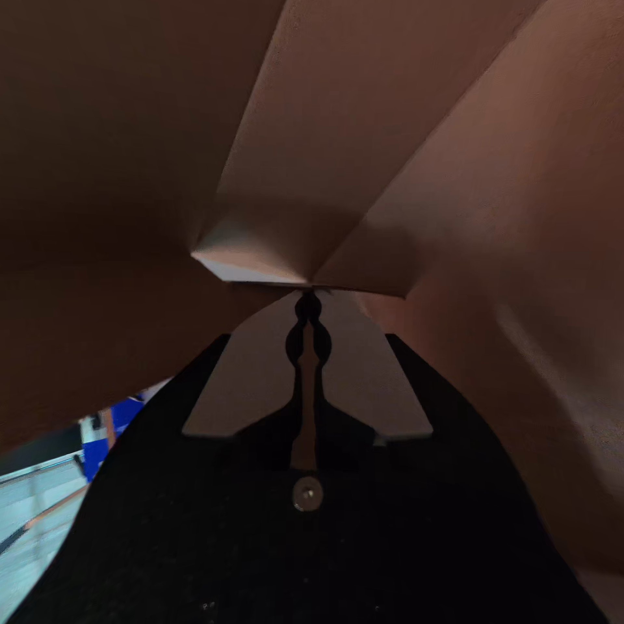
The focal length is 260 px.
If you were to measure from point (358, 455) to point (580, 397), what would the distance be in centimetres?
12.3

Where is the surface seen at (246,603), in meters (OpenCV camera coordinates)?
(-0.009, 0.042, 0.038)

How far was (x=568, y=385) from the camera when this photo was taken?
12.4 centimetres

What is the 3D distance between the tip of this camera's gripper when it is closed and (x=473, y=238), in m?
0.098

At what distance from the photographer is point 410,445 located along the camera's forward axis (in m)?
0.061

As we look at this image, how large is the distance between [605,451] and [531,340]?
0.179ft

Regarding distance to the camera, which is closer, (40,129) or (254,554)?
(254,554)

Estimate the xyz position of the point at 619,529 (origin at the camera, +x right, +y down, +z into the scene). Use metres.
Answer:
(0.136, 0.096, 0.116)

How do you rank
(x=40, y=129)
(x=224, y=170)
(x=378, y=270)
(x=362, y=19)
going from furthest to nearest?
(x=378, y=270), (x=224, y=170), (x=362, y=19), (x=40, y=129)

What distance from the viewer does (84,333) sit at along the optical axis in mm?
113

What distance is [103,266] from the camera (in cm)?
13.1

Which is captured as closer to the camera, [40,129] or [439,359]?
[40,129]

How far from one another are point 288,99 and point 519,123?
11.4 centimetres

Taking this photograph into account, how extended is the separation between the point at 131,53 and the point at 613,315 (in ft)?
0.631

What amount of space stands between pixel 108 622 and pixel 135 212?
119 mm

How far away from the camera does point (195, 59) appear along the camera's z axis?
0.072 m

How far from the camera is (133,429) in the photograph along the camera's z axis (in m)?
0.064

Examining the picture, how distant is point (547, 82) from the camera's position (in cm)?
12.0

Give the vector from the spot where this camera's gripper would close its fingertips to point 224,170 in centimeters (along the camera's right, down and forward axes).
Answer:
(-4.0, -5.7, -2.0)

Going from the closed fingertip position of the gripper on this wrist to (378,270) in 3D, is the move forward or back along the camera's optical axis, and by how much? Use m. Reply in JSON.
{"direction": "forward", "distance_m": 0.052}

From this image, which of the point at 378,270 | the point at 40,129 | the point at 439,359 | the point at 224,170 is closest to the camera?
the point at 40,129

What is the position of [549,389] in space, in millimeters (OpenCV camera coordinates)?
(117, 38, 130)

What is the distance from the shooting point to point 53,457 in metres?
2.505

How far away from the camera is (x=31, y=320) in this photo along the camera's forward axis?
0.106 meters

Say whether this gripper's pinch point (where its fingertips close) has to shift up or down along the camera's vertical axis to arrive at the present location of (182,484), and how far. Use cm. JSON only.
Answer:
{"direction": "down", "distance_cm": 4.5}

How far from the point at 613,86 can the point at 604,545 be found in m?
0.199

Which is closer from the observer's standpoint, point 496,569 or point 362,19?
point 496,569
